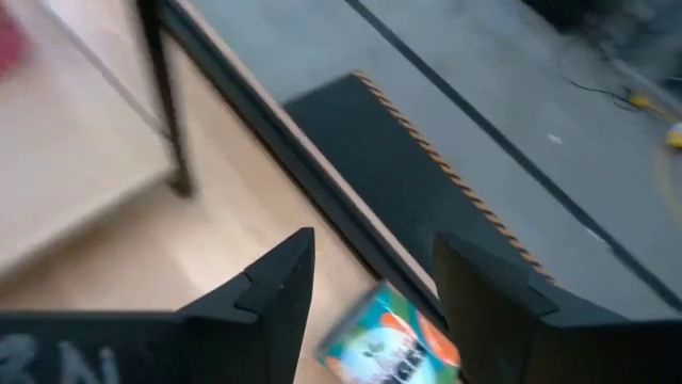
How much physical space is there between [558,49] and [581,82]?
0.276 meters

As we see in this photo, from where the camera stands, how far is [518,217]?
57.10 inches

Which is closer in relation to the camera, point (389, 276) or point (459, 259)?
point (459, 259)

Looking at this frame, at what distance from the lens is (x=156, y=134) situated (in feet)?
0.722

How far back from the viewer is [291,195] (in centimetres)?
27.2

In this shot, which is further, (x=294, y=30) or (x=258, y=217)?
(x=294, y=30)

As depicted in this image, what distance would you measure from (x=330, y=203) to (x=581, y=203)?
5.628ft

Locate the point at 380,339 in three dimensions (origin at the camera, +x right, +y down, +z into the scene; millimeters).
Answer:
(20, 75, 179)

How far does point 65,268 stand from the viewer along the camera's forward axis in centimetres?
21.3

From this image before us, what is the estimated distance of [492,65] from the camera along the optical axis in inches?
74.89

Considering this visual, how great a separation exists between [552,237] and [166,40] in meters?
1.625

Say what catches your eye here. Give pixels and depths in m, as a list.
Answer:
- small orange-and-blue can (389, 347): 0.178 m

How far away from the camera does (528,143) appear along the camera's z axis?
1677 mm

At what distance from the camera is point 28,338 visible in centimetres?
3.4

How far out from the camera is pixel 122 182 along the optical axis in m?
0.201

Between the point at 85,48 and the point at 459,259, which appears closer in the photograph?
the point at 459,259

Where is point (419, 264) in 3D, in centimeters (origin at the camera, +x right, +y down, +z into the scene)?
(5.6, 5.1, 25.5)

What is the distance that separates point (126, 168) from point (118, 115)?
0.040 metres
